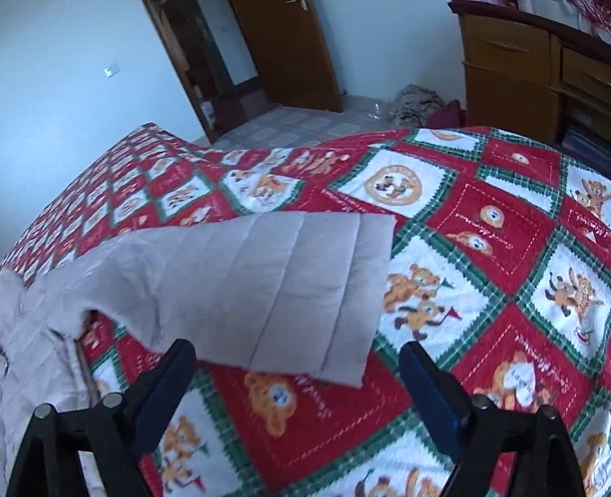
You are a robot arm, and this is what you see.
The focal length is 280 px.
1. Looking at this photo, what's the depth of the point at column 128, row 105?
The point at column 128, row 105 has a depth from the camera of 63.4 inches.
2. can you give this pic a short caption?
quilted sleeve on a patterned bed
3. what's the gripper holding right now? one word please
nothing
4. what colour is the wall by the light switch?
pale blue
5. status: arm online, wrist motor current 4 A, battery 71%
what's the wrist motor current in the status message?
the wrist motor current is 4 A.
